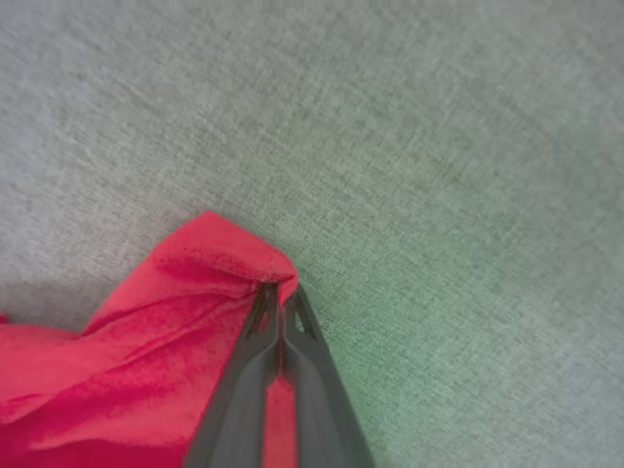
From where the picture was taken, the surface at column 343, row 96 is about 8.6cm away.
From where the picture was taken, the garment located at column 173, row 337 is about 9.0cm away.
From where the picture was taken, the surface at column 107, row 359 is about 8.8cm away.
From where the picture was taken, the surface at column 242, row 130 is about 8.5cm away.
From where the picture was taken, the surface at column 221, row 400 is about 5.7cm away.
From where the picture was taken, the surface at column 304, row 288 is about 9.7cm away.
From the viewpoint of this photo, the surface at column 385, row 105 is 8.8cm away.
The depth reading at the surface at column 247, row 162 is 8.6cm.
